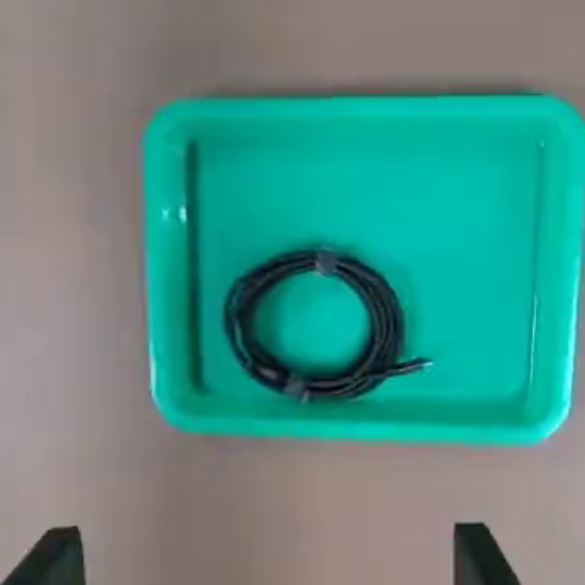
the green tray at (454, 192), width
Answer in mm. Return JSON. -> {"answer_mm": 335}
